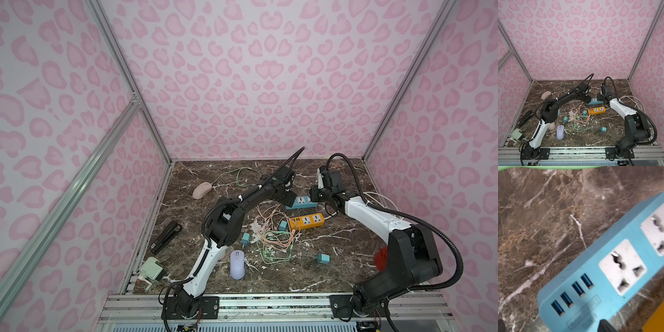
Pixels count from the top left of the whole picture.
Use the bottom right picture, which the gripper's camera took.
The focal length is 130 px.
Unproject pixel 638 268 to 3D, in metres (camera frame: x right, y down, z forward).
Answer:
(0.049, 0.017, 0.125)

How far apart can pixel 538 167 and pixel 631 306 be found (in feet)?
0.570

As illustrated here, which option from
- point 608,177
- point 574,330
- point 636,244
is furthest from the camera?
point 608,177

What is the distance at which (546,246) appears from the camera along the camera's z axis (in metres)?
0.124

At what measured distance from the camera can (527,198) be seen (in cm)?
11.9

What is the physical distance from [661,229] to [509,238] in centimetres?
14.1

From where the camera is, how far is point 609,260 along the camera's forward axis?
0.375 feet

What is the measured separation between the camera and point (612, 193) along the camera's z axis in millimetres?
153

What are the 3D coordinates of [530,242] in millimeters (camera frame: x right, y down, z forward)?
(-51, -6, 119)

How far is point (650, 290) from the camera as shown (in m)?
0.168

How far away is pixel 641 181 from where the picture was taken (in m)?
0.167

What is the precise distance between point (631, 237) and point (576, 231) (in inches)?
1.97

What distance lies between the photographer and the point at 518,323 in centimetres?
11.2

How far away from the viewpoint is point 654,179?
6.84 inches

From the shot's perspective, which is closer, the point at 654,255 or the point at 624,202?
the point at 654,255

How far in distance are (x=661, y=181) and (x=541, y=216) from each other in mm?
148

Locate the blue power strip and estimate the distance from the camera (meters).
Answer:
(615, 271), 0.116 meters

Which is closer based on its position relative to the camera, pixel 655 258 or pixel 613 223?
pixel 655 258
